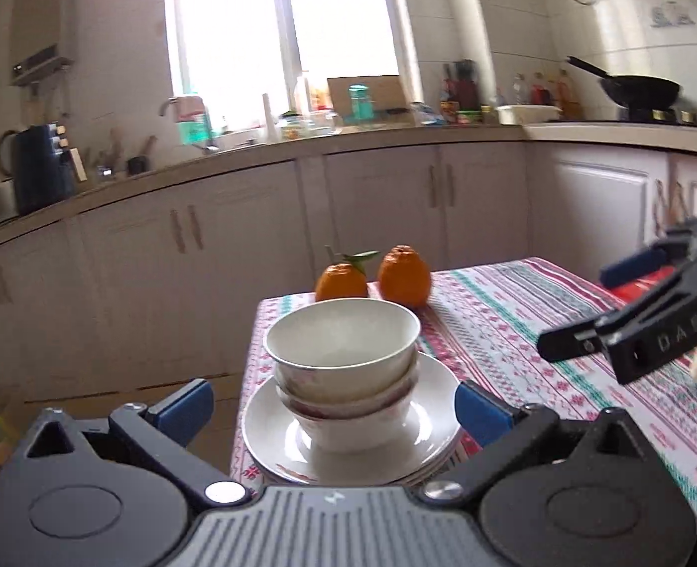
Checking: how far is the spot at pixel (573,71) from the spot at pixel (276,438), in cm? Number only.
187.2
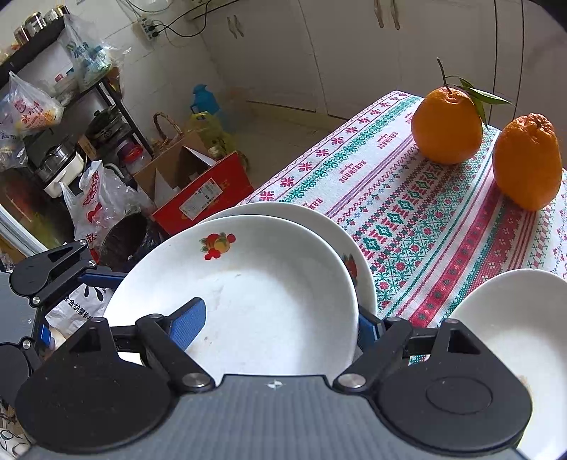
Checking: how far is the spot at pixel (217,168) from the spot at pixel (245,51), in cm? Number only.
96.2
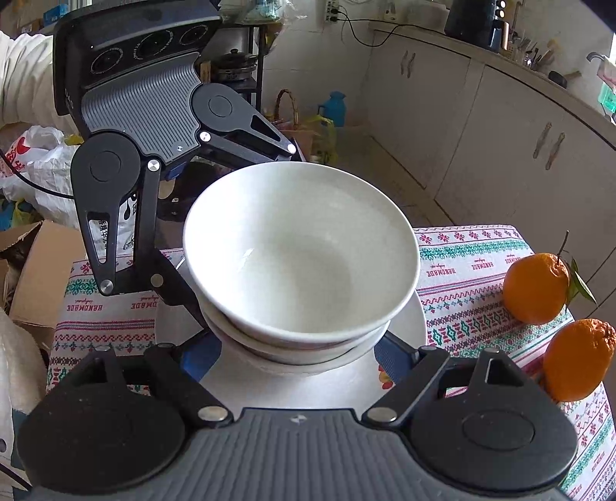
Checking: how far is the spot at pixel (445,333) from the spot at pixel (480,406), in cm? Number only.
20.5
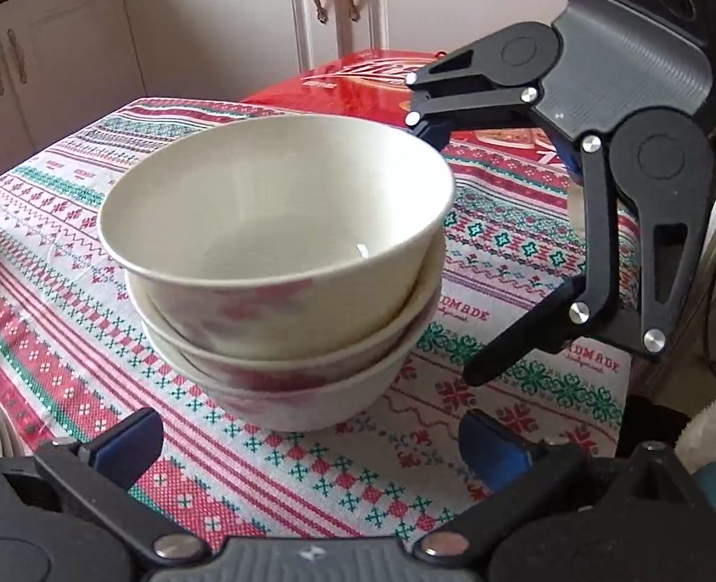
Checking: how far is the spot at pixel (226,400) from the spot at pixel (529,3), in cm? Number only.
75.8
